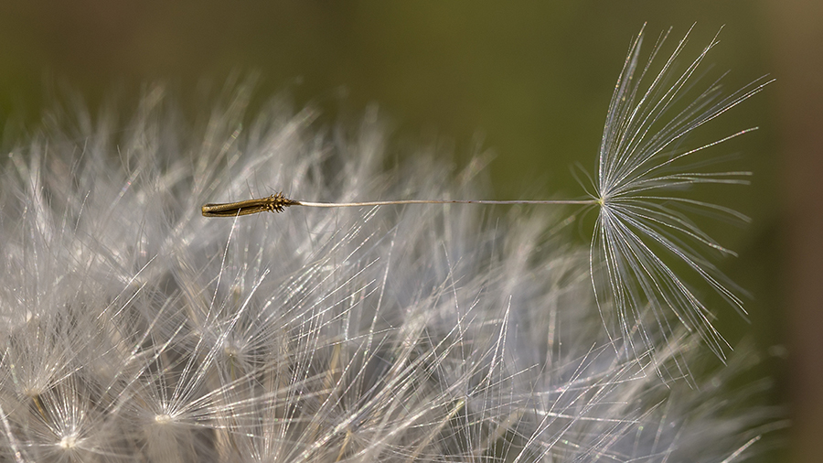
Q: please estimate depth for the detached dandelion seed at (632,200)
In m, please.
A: 0.03 m
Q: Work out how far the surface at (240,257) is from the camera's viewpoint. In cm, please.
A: 4 cm
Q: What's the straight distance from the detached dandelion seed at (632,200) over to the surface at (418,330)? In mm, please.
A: 9 mm
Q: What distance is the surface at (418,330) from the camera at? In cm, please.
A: 4 cm
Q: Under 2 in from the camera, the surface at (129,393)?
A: yes
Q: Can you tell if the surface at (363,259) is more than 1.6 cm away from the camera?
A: yes
